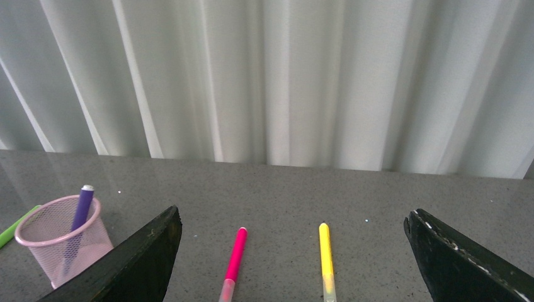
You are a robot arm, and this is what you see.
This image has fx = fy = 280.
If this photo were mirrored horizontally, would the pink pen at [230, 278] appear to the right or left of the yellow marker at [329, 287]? Right
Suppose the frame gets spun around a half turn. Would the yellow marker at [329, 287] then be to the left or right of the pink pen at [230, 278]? Left
